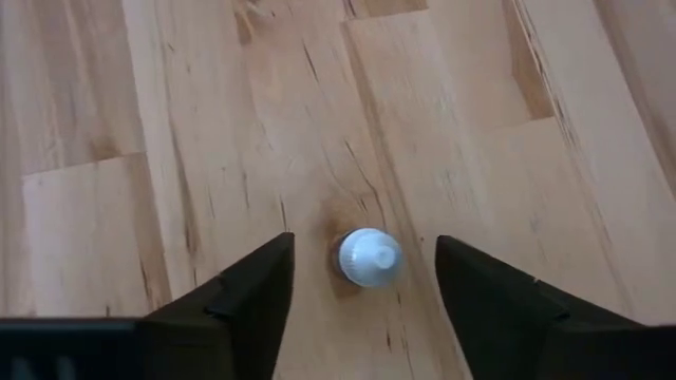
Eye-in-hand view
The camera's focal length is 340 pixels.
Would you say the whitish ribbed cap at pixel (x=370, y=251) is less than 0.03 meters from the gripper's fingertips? Yes.
